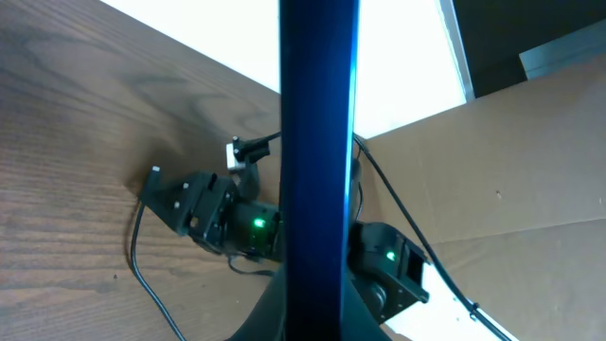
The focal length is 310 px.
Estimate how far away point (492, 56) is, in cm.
87.4
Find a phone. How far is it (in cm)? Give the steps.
Pixel: (318, 142)
Edges: (281, 170), (349, 170)
Size in the image = 349 - 281 = 68 px
Actual size ≈ 1.2 cm
Depth = focal length · actual size / size in the image = 310 · 1.2 / 68 = 5.5 cm
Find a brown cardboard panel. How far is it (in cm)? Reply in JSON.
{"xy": [512, 170], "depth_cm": 87.7}
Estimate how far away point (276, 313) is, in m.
0.065
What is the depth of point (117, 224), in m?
0.333
